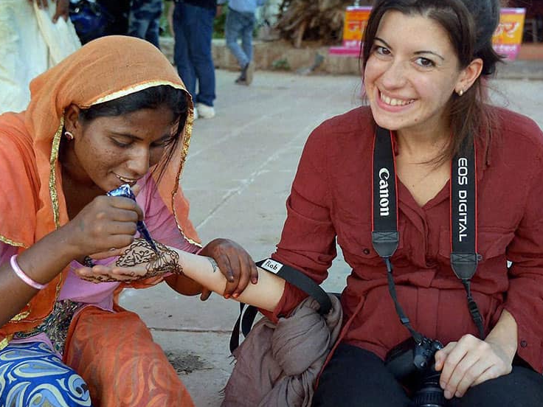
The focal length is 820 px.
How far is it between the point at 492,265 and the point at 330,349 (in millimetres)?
458

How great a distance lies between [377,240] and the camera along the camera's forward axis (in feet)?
6.54

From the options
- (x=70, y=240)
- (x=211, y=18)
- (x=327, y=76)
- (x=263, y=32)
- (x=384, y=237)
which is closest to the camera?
(x=70, y=240)

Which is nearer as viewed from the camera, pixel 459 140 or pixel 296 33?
pixel 459 140

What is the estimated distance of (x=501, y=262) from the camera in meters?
2.09

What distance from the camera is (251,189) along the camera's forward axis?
478 centimetres

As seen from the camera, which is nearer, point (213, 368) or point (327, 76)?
point (213, 368)

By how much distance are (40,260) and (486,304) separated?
1095 mm

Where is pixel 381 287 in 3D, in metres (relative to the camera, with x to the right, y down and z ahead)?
(0.28, 0.21, 2.07)

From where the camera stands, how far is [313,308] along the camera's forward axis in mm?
2097

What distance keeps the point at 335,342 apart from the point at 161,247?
20.3 inches

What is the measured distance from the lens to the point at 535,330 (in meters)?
2.00

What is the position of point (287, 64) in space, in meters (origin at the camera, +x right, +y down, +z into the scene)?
(0.24, -2.12, 12.40)

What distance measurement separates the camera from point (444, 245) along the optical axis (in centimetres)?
199

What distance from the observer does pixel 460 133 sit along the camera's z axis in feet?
6.59

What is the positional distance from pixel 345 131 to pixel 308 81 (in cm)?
926

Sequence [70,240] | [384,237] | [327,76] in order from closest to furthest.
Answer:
[70,240], [384,237], [327,76]

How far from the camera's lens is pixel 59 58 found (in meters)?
4.92

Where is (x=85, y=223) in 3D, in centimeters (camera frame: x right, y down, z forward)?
(-36, 4, 159)

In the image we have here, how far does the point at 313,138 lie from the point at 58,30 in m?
3.23

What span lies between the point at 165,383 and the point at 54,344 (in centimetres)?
35

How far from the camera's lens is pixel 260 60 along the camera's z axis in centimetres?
1264

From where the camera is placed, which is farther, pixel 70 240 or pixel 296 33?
pixel 296 33
